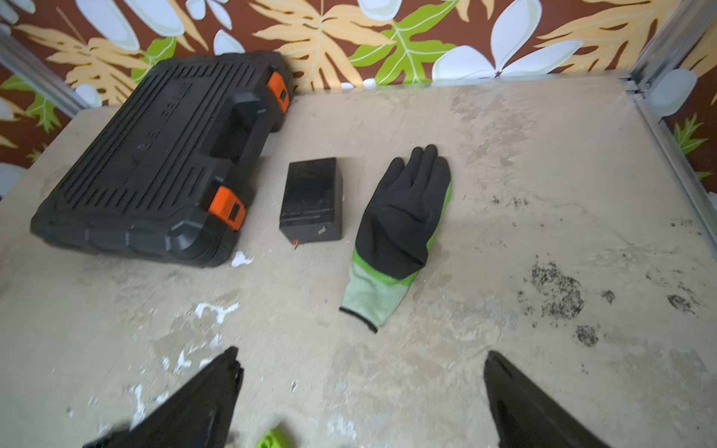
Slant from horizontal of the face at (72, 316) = 0°
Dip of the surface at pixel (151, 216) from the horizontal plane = 1°
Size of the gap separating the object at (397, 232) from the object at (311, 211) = 0.02 m
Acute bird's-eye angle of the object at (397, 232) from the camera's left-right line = 64°
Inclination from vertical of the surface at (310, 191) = 88°
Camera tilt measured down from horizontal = 60°
